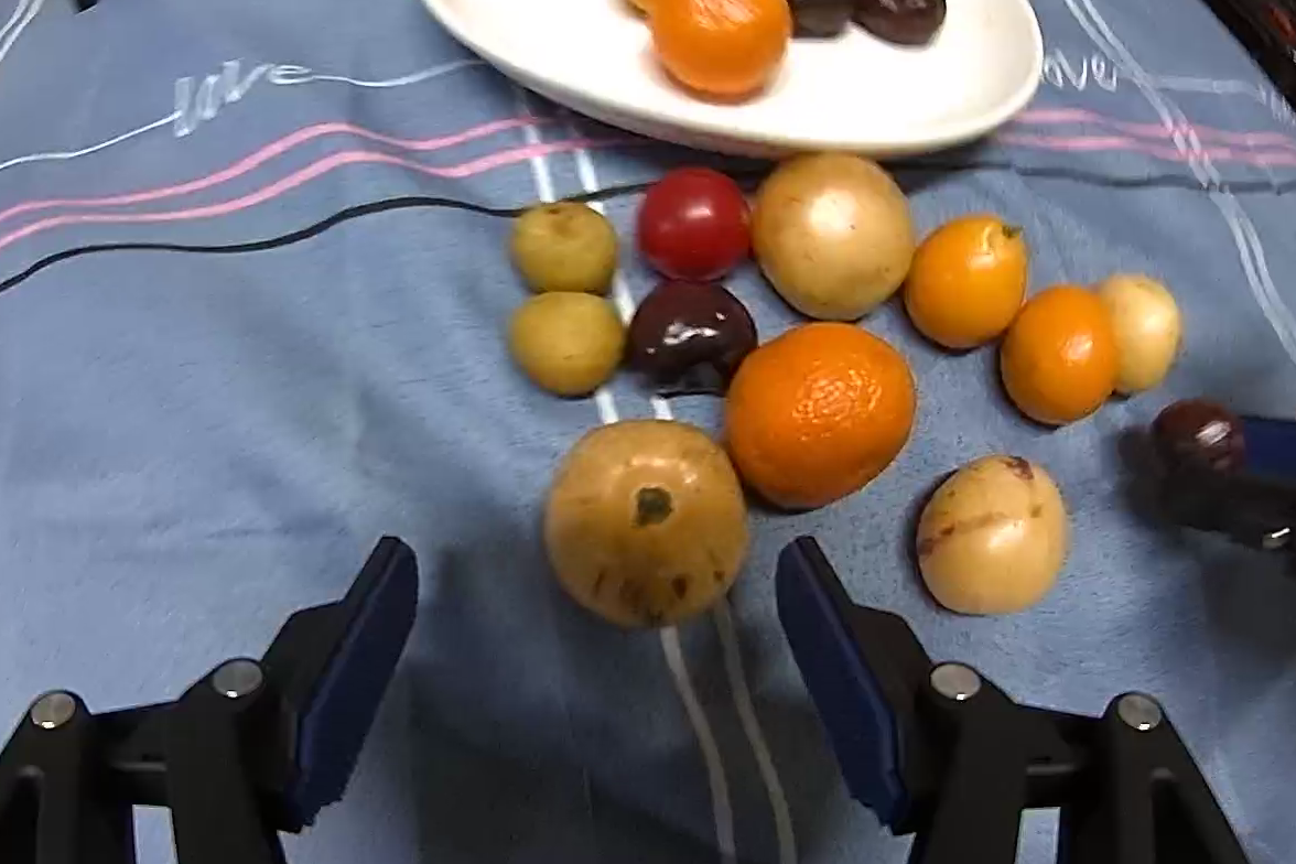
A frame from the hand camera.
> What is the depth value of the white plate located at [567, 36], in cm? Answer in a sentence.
Along the camera's viewing axis, the white plate located at [567, 36] is 22.6cm out.
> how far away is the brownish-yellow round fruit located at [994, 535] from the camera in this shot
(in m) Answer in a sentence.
In camera coordinates, the brownish-yellow round fruit located at [994, 535] has a depth of 0.131m.
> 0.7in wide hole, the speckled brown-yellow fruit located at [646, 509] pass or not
no
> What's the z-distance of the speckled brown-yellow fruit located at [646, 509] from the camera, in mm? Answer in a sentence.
The speckled brown-yellow fruit located at [646, 509] is at a depth of 134mm.
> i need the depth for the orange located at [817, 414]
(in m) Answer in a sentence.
The z-distance from the camera to the orange located at [817, 414] is 0.134m.
